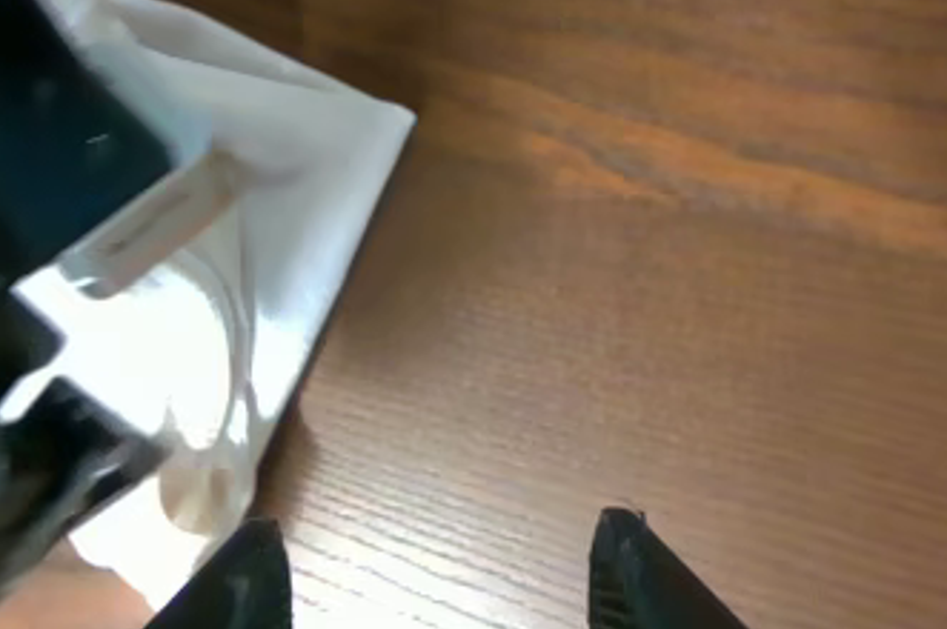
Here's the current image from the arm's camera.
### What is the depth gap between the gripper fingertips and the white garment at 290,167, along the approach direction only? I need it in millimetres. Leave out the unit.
256

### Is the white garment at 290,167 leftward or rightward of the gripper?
left

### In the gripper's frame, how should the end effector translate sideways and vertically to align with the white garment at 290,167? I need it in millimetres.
left by 55; down by 46

